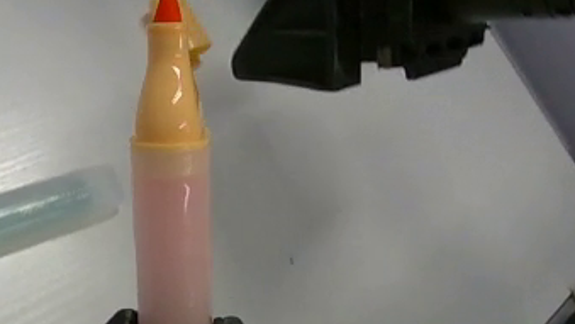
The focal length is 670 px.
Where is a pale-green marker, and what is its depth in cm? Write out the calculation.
Position in the image: (33, 214)
Endpoints: (9, 191), (25, 248)
Apparent span = √((25 − 9)² + (248 − 191)²) = 59 px
Physical span ≈ 2.7 cm
Distance = focal length × physical span ÷ apparent span = 670 × 2.7 ÷ 59 = 30.7 cm
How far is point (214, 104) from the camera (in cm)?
39.9
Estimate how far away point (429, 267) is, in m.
0.45
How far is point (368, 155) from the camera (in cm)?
45.8
